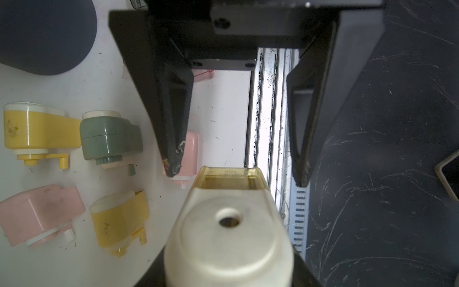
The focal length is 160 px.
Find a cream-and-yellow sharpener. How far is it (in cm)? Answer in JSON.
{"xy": [120, 213], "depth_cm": 23.6}
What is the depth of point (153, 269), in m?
0.059
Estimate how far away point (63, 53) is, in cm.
27.2
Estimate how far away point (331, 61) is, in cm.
6.7
